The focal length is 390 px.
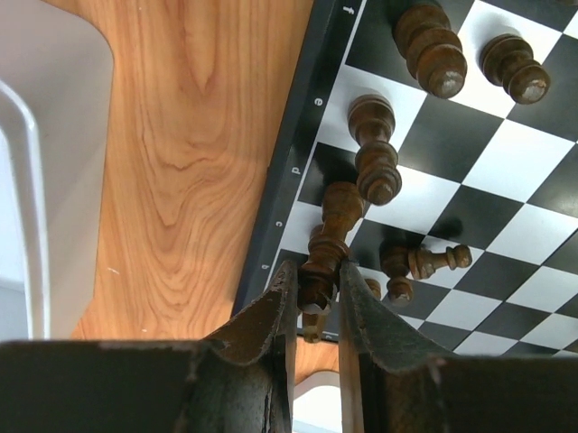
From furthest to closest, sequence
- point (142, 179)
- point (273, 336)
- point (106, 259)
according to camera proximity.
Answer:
1. point (106, 259)
2. point (142, 179)
3. point (273, 336)

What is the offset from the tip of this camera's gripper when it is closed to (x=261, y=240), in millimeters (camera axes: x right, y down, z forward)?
(-25, -7, 44)

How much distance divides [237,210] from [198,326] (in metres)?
0.12

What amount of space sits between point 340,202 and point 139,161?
9.8 centimetres

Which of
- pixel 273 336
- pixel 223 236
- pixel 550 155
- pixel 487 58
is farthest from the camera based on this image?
pixel 223 236

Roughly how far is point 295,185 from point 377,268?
6.5 centimetres

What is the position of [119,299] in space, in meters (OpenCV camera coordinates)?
(-0.110, 0.054, 0.264)

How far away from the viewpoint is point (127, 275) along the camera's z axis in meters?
0.25

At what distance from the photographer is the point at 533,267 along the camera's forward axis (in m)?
0.19

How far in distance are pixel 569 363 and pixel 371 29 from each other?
11.8 centimetres

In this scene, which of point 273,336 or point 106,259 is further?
point 106,259

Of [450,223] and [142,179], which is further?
[142,179]

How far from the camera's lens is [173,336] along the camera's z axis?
289mm

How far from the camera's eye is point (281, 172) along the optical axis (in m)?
0.17

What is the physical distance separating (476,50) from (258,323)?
4.36 inches

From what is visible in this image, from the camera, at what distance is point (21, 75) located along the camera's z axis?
117 mm

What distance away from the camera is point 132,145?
18.4 cm

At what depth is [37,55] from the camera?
126 mm

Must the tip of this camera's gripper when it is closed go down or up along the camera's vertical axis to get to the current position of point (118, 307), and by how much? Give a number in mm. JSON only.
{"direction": "down", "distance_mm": 42}

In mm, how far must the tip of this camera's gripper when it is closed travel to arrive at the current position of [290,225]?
40

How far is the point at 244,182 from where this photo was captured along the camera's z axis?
19.1 cm

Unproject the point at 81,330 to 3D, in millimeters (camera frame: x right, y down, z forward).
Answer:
(-149, 83, 295)

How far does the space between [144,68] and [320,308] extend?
0.380ft

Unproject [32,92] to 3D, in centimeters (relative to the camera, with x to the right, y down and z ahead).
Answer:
(-7.3, -3.5, 11.8)

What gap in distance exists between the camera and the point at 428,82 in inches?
3.79

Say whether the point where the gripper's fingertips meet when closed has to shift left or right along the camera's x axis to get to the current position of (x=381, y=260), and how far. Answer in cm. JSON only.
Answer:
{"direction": "right", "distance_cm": 3.3}

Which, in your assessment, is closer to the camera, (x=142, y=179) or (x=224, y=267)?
(x=142, y=179)
